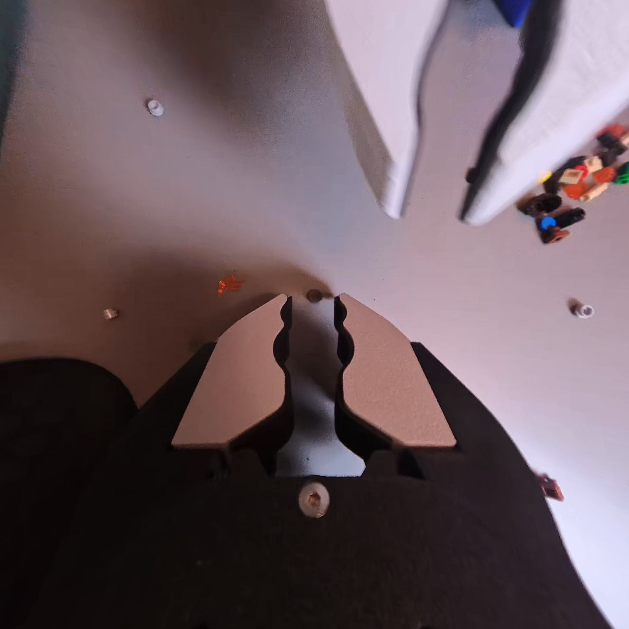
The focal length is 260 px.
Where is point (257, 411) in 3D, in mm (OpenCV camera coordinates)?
(-15, 26, 70)

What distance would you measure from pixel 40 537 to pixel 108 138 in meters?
0.21

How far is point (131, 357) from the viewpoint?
148 mm

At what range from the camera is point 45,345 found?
0.15m

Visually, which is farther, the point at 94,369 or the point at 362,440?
the point at 94,369

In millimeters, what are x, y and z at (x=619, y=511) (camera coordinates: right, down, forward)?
(163, 106, 141)

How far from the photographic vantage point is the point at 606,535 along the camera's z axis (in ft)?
0.46

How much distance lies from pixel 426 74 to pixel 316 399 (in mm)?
206

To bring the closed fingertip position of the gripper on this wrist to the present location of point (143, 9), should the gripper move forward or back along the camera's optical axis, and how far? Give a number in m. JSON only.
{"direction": "forward", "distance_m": 0.020}

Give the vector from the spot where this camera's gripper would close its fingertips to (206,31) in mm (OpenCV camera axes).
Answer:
(-67, -167, 19)

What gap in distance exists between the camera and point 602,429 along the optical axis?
0.14 m

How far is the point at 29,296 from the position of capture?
0.15 metres

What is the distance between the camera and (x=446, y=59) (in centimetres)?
16.3

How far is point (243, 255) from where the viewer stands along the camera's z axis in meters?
0.15

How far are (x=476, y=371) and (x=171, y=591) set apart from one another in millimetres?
156

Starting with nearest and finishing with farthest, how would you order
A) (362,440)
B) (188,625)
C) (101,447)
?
(188,625), (362,440), (101,447)

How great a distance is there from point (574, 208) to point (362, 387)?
177mm

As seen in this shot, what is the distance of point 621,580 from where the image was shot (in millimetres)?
139

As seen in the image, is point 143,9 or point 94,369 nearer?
point 94,369

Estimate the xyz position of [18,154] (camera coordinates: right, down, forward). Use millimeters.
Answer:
(-176, -95, 157)

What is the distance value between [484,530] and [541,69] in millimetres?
84

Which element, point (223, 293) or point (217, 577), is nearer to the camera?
point (217, 577)

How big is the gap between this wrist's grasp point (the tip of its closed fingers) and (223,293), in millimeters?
52

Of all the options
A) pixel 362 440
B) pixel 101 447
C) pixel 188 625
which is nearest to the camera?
pixel 188 625

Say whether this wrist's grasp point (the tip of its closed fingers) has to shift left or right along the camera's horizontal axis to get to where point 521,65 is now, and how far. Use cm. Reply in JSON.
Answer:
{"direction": "right", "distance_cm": 4.5}

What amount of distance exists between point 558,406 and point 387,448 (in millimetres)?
144

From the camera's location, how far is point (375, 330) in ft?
0.33
